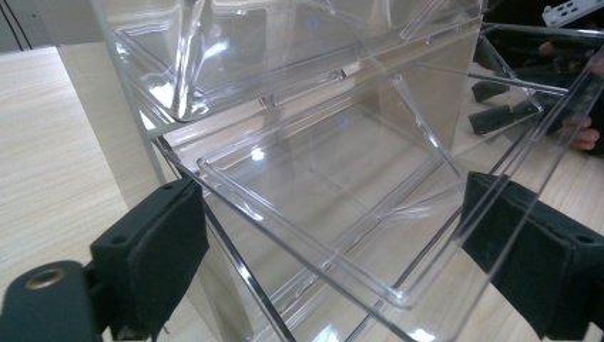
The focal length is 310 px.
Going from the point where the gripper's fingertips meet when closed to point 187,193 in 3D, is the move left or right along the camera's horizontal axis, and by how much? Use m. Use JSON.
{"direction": "left", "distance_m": 0.041}

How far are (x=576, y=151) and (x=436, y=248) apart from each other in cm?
24.6

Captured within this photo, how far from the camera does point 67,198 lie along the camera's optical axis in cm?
22.3

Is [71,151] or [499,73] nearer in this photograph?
[71,151]

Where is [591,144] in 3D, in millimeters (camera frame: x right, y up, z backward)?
(301, 28, -319)

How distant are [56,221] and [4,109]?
165mm

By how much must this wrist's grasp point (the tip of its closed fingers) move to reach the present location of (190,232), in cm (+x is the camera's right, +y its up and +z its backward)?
(-4.0, -0.9, 2.9)

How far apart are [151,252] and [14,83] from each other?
0.38 m

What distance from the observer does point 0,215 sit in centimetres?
20.8

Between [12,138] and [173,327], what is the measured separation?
229mm

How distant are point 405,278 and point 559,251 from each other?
15.7 cm

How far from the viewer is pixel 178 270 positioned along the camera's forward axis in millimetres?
79

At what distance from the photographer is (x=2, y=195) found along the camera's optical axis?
0.22m

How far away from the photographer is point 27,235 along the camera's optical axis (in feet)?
0.65

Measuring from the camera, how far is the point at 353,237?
22.5 cm

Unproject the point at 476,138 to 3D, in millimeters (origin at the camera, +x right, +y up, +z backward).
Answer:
(192, 36, -339)

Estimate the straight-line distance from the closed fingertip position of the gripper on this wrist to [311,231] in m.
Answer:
0.12

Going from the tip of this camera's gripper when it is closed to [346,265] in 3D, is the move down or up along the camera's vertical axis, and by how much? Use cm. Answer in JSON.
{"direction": "down", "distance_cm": 5.5}

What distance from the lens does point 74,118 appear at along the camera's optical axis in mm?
289

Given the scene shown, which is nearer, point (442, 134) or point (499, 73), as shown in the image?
point (442, 134)

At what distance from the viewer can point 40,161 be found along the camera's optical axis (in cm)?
24.6

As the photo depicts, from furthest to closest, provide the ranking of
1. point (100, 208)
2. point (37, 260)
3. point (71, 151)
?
point (71, 151) → point (100, 208) → point (37, 260)

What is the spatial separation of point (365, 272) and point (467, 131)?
0.23m

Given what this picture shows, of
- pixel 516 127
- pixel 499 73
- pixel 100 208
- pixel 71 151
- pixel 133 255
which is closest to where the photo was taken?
pixel 133 255

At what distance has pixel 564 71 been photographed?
307 mm

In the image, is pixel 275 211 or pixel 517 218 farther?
pixel 275 211

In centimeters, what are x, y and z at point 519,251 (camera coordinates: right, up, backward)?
(5.0, -1.9, -7.1)
